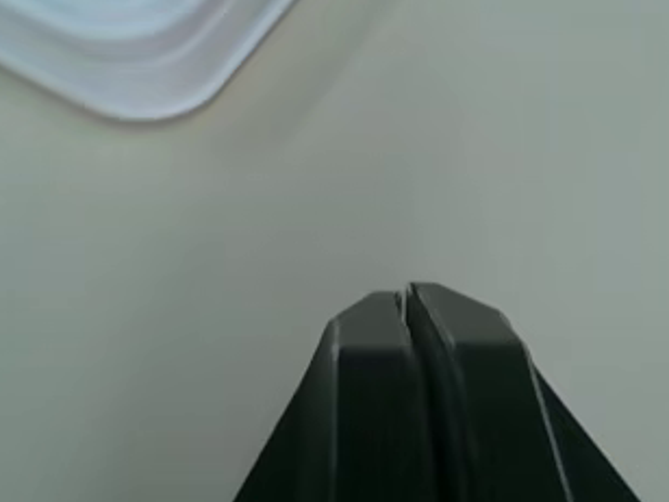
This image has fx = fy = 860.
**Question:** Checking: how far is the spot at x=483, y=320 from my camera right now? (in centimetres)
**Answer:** 7.7

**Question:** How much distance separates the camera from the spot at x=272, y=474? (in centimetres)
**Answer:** 6.5

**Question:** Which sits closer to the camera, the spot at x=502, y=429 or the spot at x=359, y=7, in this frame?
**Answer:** spot at x=502, y=429

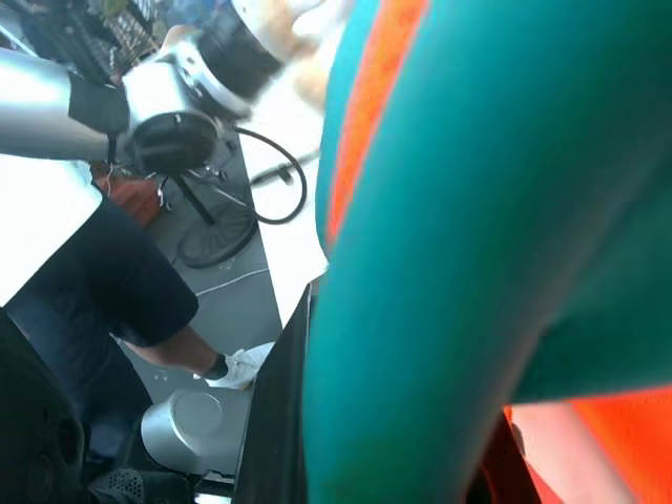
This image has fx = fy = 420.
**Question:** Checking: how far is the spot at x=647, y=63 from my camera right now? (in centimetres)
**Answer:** 4.7

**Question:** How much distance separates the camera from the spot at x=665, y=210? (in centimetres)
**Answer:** 5.9

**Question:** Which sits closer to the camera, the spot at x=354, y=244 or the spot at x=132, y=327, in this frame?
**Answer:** spot at x=354, y=244

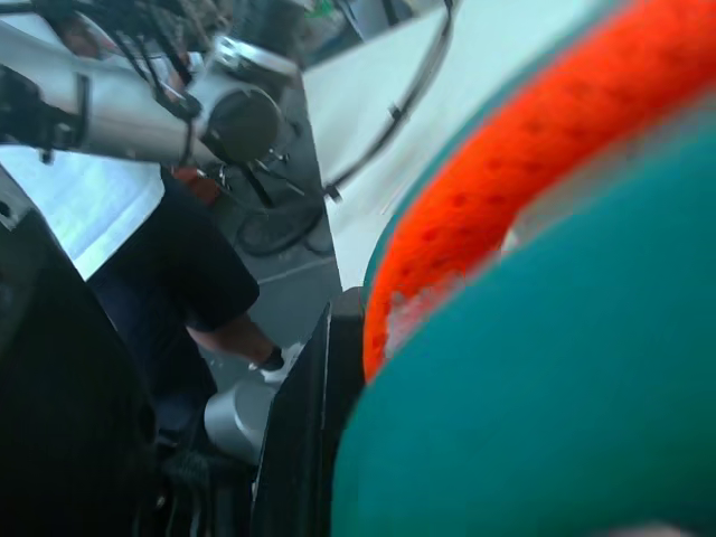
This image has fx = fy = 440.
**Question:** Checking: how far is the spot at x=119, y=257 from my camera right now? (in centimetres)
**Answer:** 69.8

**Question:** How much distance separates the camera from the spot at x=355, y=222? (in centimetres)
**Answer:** 40.3

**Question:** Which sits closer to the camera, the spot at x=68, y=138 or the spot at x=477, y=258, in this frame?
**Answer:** spot at x=477, y=258

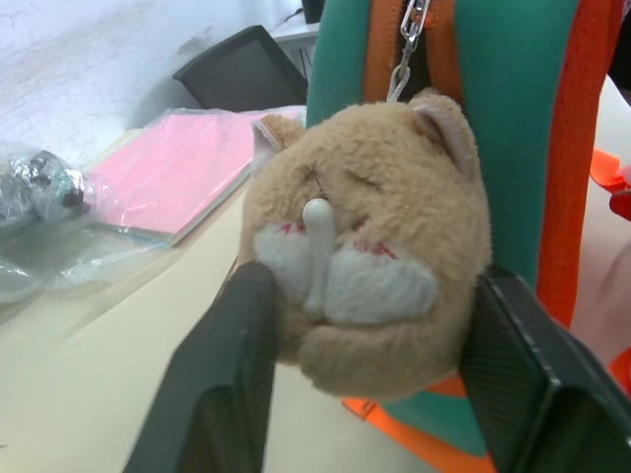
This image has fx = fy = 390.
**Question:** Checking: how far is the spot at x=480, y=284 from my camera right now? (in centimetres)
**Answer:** 7.9

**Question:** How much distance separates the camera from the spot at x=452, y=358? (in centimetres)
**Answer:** 8.2

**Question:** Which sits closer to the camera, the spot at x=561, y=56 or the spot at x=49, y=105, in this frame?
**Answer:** spot at x=561, y=56

